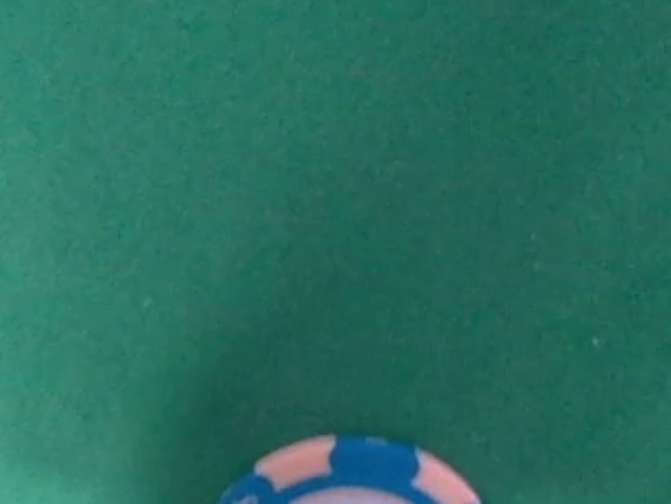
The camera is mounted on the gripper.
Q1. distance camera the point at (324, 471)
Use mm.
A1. 106 millimeters

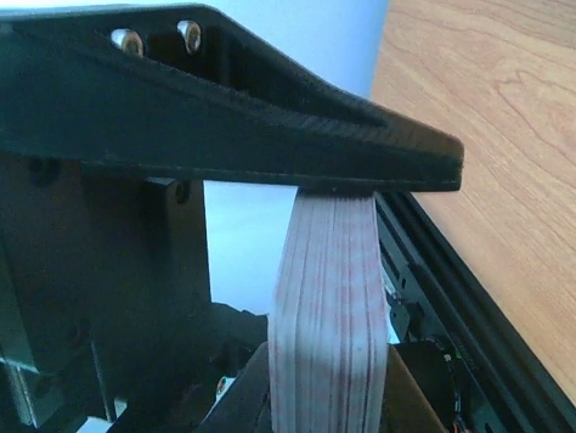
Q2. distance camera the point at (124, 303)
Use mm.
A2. 125 millimeters

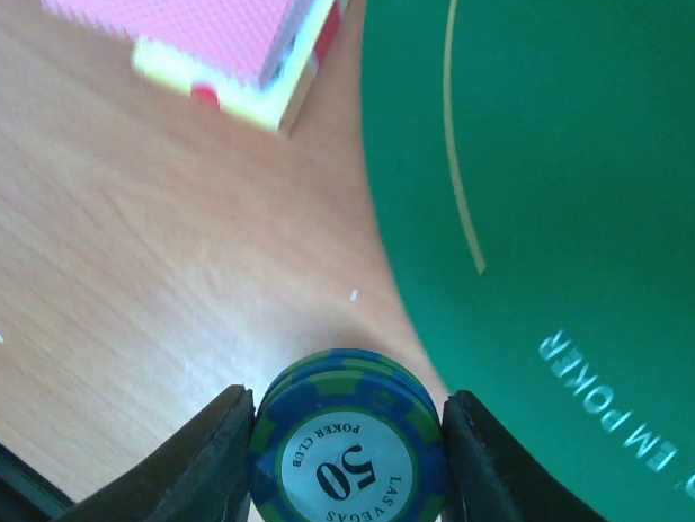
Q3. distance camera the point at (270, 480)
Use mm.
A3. 86 millimeters

